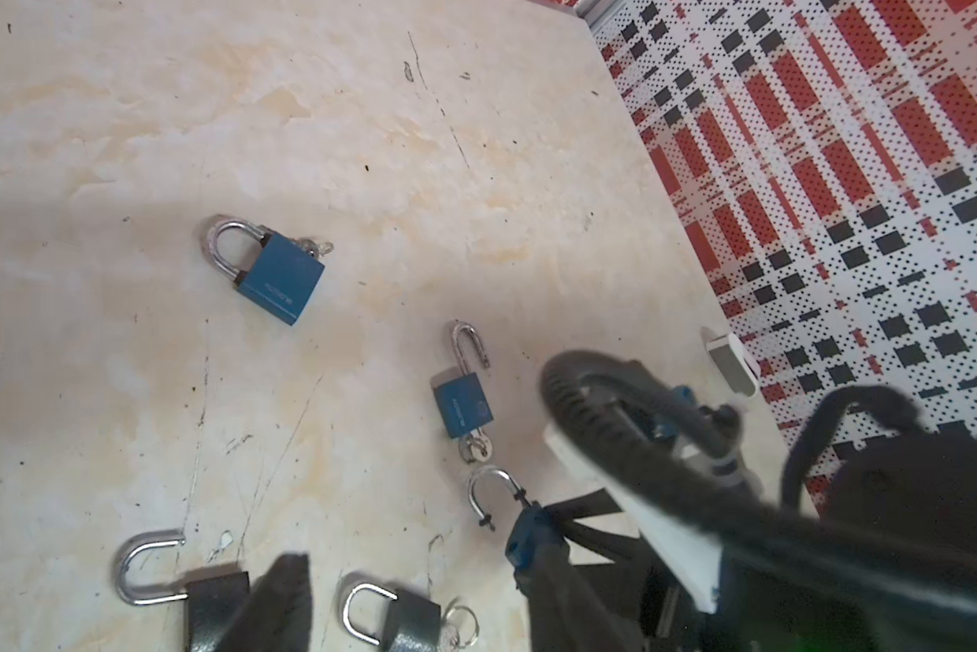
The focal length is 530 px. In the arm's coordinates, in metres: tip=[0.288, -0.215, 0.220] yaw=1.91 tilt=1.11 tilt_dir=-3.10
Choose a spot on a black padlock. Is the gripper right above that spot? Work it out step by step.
Black padlock: at (410, 631)
Where the gripper would land: (189, 619)
Offset right in the image ≈ 0.116 m
Offset up in the image ≈ -0.005 m
Image right, in the arm's axes = (cos(yaw), sin(yaw)) = (cos(1.91), sin(1.91)) = (-0.333, 0.943)
Image up, in the arm's axes = (-sin(yaw), cos(yaw)) = (-0.943, -0.333)
Move = offset right × image right + offset up × image up = 0.116 × (-0.333, 0.943) + (-0.005) × (-0.943, -0.333) = (-0.034, 0.111) m
Target = tip + move = (0.288, -0.215) + (-0.034, 0.111) = (0.254, -0.104) m
Length of the move = √((-0.034)² + 0.111²) = 0.116 m
Lined up (within 0.02 m)? 0.116 ≥ 0.02, so no
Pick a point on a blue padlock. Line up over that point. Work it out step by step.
Blue padlock: at (458, 394)
Where the gripper would land: (189, 619)
Offset right in the image ≈ 0.149 m
Offset up in the image ≈ 0.125 m
Image right, in the arm's axes = (cos(yaw), sin(yaw)) = (cos(1.91), sin(1.91)) = (-0.333, 0.943)
Image up, in the arm's axes = (-sin(yaw), cos(yaw)) = (-0.943, -0.333)
Move = offset right × image right + offset up × image up = 0.149 × (-0.333, 0.943) + 0.125 × (-0.943, -0.333) = (-0.167, 0.099) m
Target = tip + move = (0.288, -0.215) + (-0.167, 0.099) = (0.121, -0.116) m
Length of the move = √((-0.167)² + 0.099²) = 0.194 m
Lined up before the move (within 0.02 m)? 0.194 ≥ 0.02, so no
